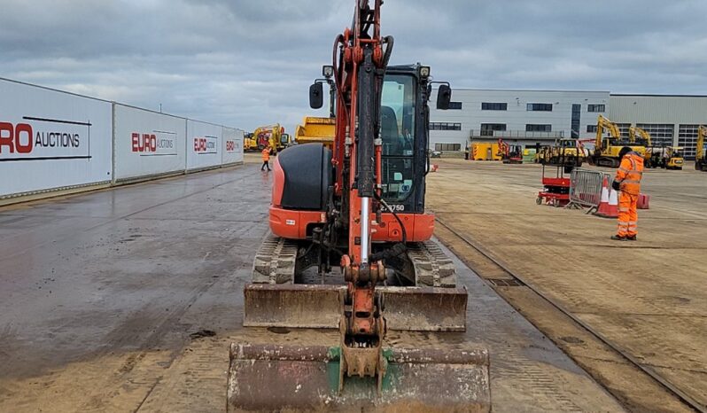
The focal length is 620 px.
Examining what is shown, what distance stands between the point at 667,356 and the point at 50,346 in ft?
18.0

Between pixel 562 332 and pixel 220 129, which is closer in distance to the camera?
pixel 562 332

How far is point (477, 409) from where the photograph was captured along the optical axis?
3.83 metres

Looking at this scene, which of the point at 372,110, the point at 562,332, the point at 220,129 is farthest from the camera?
the point at 220,129

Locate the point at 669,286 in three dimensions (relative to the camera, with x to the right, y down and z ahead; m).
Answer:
(4.29, 1.09, 8.42)

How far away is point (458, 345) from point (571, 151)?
39825 mm

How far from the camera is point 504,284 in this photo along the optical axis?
8.41 meters

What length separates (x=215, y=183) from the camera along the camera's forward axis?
87.0 ft

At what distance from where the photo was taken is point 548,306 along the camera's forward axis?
728 cm

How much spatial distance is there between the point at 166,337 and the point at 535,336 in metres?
3.55

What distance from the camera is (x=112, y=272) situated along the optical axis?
27.3ft

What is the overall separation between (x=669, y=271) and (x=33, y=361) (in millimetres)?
8640

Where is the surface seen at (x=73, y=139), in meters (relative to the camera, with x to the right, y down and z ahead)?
(-8.87, -2.12, 19.59)

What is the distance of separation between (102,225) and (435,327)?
8.99 metres

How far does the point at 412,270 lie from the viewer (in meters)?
6.79

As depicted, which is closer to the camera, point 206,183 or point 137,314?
point 137,314

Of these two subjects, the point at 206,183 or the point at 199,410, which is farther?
the point at 206,183

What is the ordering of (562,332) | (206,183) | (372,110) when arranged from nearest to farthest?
(372,110)
(562,332)
(206,183)

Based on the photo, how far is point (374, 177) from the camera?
4.76 m

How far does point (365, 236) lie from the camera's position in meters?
4.33

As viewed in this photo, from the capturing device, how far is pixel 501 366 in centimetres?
525

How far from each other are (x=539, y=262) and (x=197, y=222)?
748 cm

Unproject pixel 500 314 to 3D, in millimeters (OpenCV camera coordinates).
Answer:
(1630, 1196, 6887)
